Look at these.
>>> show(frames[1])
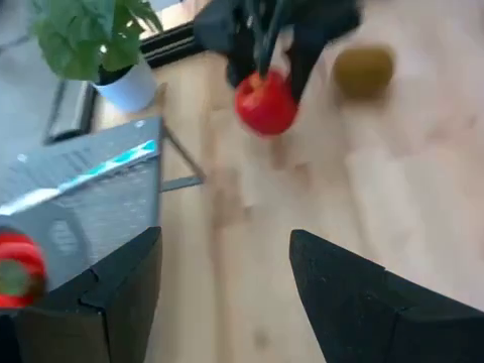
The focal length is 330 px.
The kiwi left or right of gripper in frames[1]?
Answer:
Right.
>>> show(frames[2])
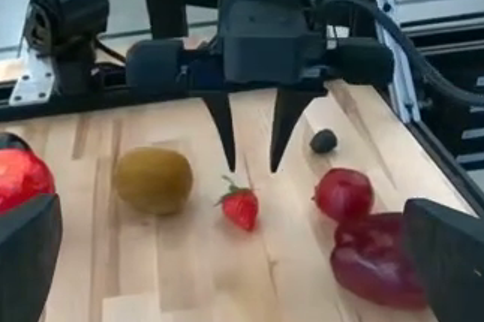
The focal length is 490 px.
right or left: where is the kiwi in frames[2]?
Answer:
Left.
